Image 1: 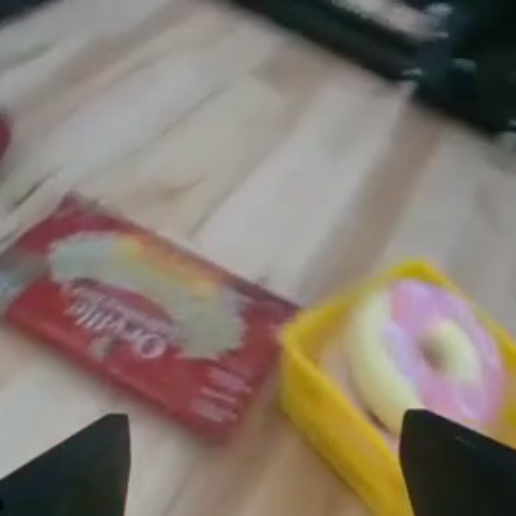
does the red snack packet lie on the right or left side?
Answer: left
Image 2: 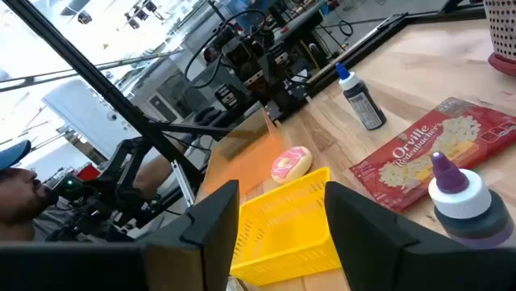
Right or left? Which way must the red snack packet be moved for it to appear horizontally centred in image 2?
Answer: left
